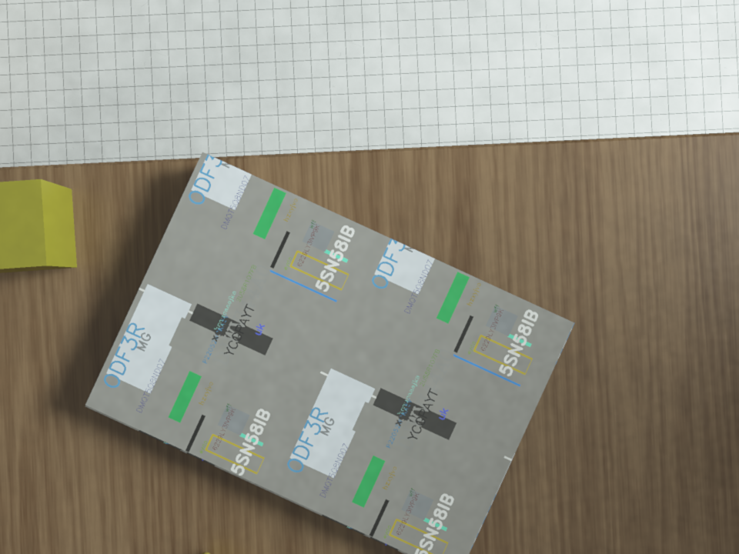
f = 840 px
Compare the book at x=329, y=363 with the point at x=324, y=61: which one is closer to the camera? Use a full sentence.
Of the book at x=329, y=363 and the point at x=324, y=61, the lower depth value goes to the book at x=329, y=363.

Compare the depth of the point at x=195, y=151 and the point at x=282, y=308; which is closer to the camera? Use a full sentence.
Out of the point at x=195, y=151 and the point at x=282, y=308, closest to the camera is the point at x=282, y=308.

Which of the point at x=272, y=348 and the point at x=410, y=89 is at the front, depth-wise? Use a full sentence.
Of the point at x=410, y=89 and the point at x=272, y=348, the one nearer the lens is the point at x=272, y=348.

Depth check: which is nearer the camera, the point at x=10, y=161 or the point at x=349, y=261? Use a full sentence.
Of the point at x=10, y=161 and the point at x=349, y=261, nearest the camera position is the point at x=349, y=261.

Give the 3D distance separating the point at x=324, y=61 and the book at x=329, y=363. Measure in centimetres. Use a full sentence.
Measured in 3D, the distance from the point at x=324, y=61 to the book at x=329, y=363 is 74.6 cm.

